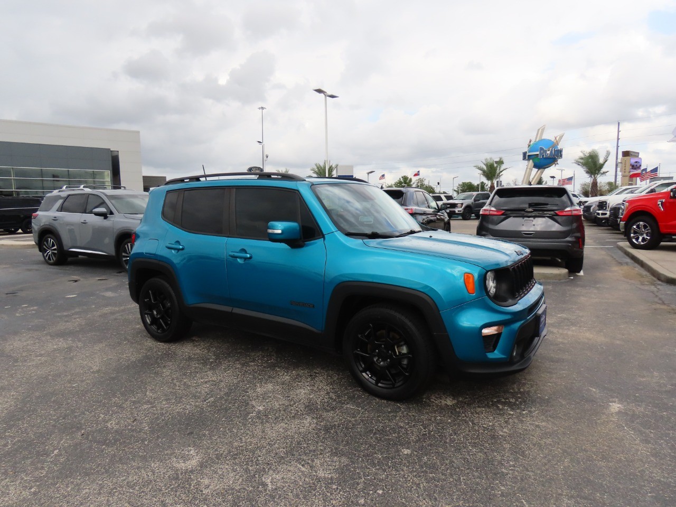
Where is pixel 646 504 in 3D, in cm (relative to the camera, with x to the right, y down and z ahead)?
(154, 125, 230)

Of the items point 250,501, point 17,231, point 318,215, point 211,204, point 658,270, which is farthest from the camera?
point 17,231

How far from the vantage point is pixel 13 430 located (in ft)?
10.2

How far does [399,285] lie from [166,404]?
1.96m

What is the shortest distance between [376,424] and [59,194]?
1081 centimetres

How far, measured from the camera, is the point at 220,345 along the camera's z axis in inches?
190

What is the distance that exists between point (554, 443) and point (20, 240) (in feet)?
63.8

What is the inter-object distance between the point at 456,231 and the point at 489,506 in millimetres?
17169

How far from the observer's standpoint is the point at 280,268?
3775 millimetres

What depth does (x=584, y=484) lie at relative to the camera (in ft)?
8.09

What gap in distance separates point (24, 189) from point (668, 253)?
46.1 meters

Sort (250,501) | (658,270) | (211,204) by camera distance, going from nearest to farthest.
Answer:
(250,501)
(211,204)
(658,270)

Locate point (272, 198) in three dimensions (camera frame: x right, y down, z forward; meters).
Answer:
(-0.57, -0.48, 4.04)

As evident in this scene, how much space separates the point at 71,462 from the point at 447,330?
96.6 inches

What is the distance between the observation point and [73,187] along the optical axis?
37406mm

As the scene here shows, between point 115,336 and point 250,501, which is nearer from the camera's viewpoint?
point 250,501

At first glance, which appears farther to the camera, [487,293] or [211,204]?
[211,204]

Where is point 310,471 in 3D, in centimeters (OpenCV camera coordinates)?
(-16, 124, 261)

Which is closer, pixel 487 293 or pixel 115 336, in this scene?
pixel 487 293

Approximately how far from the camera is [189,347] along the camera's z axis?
4.79 meters

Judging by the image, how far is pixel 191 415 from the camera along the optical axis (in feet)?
10.8

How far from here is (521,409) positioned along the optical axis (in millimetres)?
3314

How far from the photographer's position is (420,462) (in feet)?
8.84
